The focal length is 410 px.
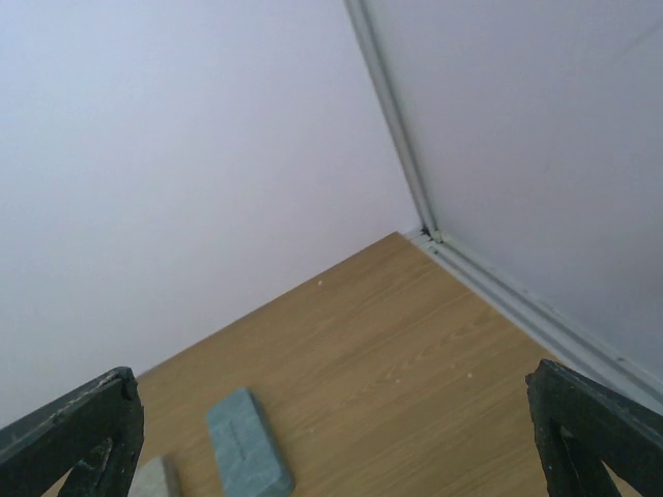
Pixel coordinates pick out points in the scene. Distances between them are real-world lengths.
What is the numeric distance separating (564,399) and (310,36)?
0.61 meters

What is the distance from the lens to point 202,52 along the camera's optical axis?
0.55 m

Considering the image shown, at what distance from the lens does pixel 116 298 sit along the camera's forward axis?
0.65m

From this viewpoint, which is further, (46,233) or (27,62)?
(46,233)

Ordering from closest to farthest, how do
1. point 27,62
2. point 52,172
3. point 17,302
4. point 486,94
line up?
point 486,94 < point 27,62 < point 52,172 < point 17,302

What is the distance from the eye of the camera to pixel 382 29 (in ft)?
1.85

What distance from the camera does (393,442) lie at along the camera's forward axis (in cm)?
43.3

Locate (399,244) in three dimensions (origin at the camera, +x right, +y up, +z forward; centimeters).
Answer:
(11.9, 1.0, 72.8)

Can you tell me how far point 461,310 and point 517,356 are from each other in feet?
0.34

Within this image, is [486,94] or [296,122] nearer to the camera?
[486,94]

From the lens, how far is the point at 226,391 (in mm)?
598

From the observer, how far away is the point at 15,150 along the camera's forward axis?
52.0cm

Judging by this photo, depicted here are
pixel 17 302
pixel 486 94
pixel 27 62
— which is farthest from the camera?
pixel 17 302

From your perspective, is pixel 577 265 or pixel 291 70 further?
pixel 291 70

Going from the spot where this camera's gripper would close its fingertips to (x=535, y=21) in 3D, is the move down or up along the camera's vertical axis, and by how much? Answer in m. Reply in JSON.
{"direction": "up", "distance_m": 0.220}

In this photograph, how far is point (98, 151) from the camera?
0.55m

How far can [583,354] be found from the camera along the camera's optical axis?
436 millimetres

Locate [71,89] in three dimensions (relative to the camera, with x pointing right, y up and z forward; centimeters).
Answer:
(-33.5, 20.6, 51.5)

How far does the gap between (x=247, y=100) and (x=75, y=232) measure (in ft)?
1.04

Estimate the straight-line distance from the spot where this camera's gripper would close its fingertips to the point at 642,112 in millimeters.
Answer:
318

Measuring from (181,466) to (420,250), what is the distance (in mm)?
478

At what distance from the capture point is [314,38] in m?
0.59

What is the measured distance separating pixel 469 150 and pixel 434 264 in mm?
197

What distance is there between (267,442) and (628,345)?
40.2cm

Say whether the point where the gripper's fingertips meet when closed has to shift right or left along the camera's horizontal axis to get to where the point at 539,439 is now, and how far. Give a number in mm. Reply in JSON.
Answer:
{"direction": "right", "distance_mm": 46}

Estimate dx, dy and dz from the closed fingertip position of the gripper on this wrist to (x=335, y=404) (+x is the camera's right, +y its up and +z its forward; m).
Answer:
(0.002, -0.159, 0.408)

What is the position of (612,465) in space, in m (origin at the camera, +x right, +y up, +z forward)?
(0.046, -0.036, 0.066)
